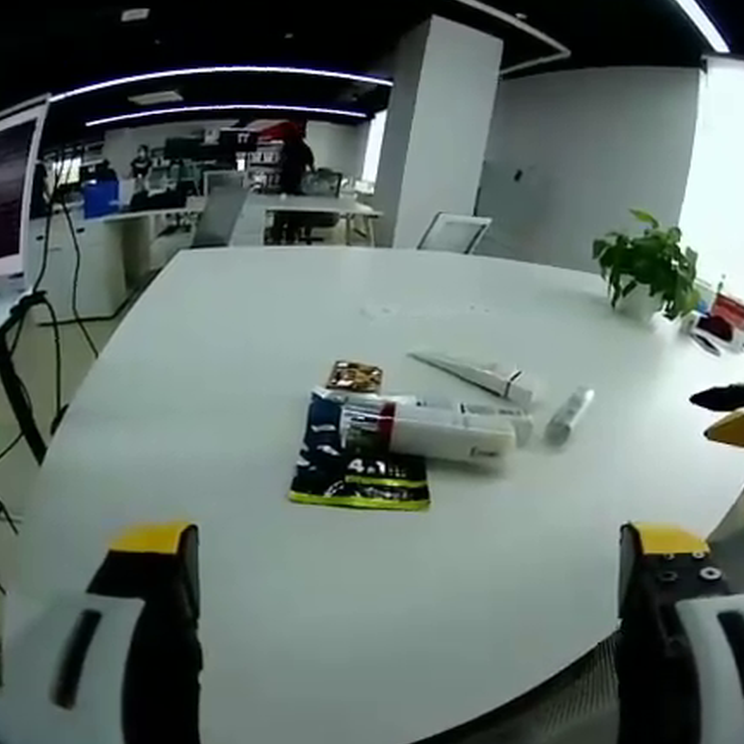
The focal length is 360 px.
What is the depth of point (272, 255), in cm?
93.5
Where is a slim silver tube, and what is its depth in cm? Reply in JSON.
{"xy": [570, 412], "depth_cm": 40.2}
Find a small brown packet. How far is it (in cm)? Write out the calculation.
Location: (355, 376)
Endpoints: (331, 373), (380, 380)
Span in pixels = √((380 - 331)² + (380 - 373)²) = 49 px
True span ≈ 6.4 cm
Distance from the camera = focal length × true span / span in pixels = 360 × 6.4 / 49 = 47.0 cm
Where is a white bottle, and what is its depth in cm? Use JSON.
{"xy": [431, 433], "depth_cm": 32.8}
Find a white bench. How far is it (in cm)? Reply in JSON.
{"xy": [233, 352], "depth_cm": 45.9}
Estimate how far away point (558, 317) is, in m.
0.817
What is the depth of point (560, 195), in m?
2.792
